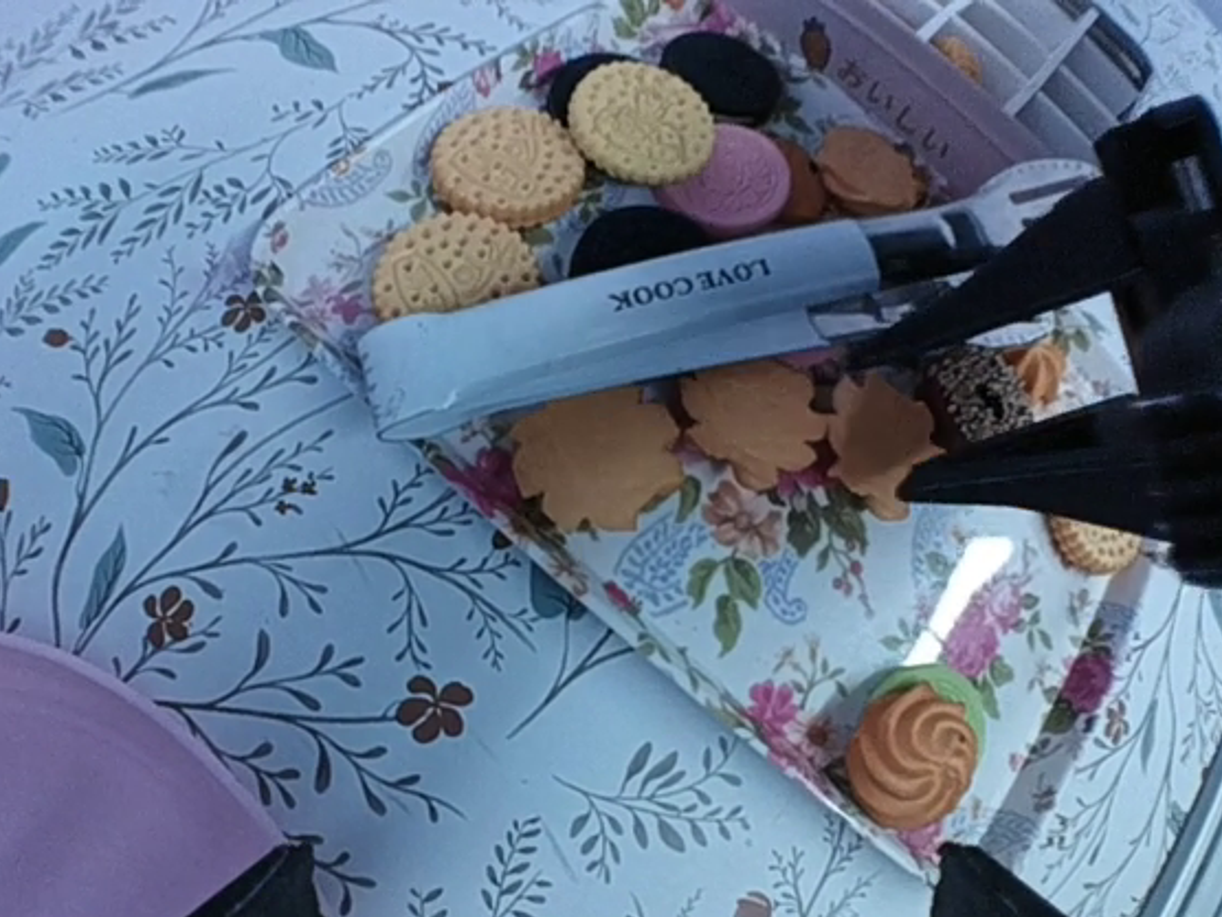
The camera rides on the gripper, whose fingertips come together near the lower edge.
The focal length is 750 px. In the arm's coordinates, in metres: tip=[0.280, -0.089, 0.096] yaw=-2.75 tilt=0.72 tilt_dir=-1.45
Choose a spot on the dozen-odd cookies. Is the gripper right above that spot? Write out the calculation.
Dozen-odd cookies: pixel (594, 456)
Spot straight below the gripper: (542, 804)
Gap right in the picture ~ 0.010 m
Gap up in the picture ~ 0.089 m
Picture right, in the arm's axes = (cos(yaw), sin(yaw)) = (cos(-2.75), sin(-2.75)) = (-0.924, -0.382)
Picture up, in the arm's axes = (-sin(yaw), cos(yaw)) = (0.382, -0.924)
Move = gap right * picture right + gap up * picture up = 0.010 * (-0.924, -0.382) + 0.089 * (0.382, -0.924) = (0.025, -0.086) m
New position = tip + move = (0.280, -0.089) + (0.025, -0.086) = (0.305, -0.175) m
Length of the move = sqrt(0.025**2 + (-0.086)**2) = 0.090 m
Lined up (within 0.02 m)? 0.090 >= 0.02, so no
